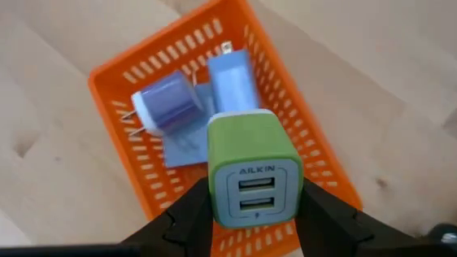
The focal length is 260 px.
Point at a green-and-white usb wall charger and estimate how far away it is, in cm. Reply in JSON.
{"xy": [254, 175], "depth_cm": 8.7}
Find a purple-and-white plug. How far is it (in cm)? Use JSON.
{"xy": [166, 103], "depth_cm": 15.8}
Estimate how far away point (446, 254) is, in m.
0.037
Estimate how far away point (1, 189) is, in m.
0.237
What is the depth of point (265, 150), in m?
0.087
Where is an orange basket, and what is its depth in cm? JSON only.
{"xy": [119, 106], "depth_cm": 17.7}
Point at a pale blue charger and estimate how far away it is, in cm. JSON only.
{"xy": [234, 81], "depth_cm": 16.1}
